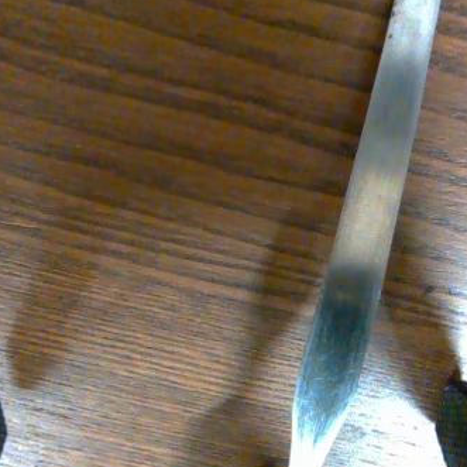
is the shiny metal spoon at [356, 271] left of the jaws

No

